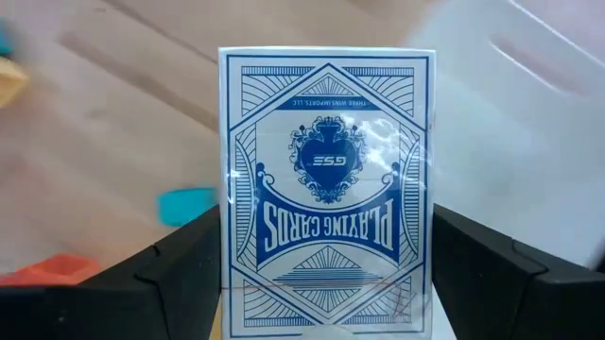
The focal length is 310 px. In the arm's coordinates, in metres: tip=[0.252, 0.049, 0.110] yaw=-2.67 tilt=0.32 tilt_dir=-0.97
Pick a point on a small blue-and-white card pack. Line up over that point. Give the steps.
Small blue-and-white card pack: at (325, 179)
Spot straight below the gripper: (331, 221)
Offset right in the image ≈ -0.003 m
Offset up in the image ≈ 0.016 m
Image right, in the arm's axes = (cos(yaw), sin(yaw)) = (cos(-2.67), sin(-2.67)) = (-0.891, -0.454)
Image up, in the arm's axes = (-sin(yaw), cos(yaw)) = (0.454, -0.891)
Move = offset right * image right + offset up * image up = -0.003 * (-0.891, -0.454) + 0.016 * (0.454, -0.891) = (0.010, -0.013) m
Target = tip + move = (0.252, 0.049) + (0.010, -0.013) = (0.262, 0.036) m
Length of the move = sqrt(0.010^2 + (-0.013)^2) = 0.016 m
Lined up before the move (within 0.02 m)? 0.016 < 0.02, so yes
